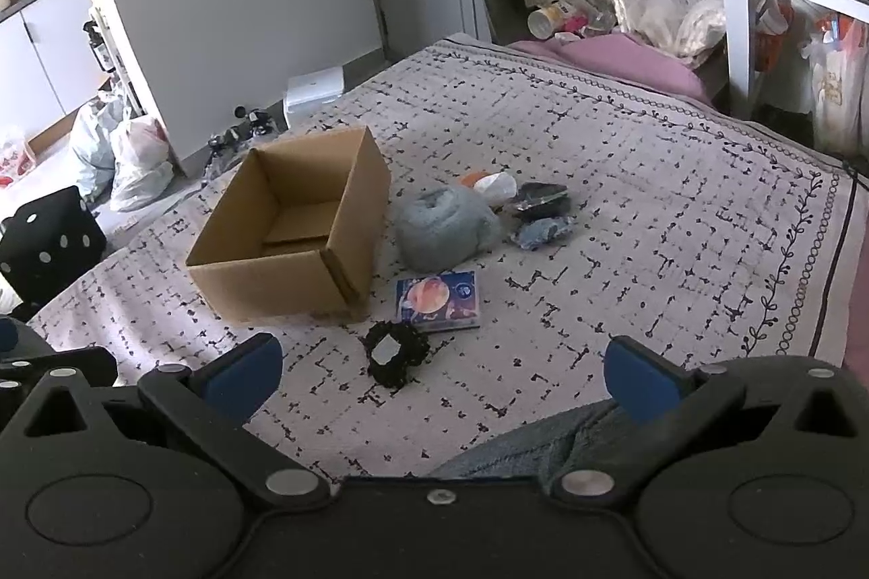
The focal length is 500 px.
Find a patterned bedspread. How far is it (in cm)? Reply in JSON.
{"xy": [717, 242], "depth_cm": 46.1}
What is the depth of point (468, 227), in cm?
46.6
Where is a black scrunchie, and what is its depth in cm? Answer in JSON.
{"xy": [413, 345], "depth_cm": 40.8}
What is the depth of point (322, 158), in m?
0.576
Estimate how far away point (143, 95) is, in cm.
142.2
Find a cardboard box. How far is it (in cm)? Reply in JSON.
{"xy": [294, 230], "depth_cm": 58.3}
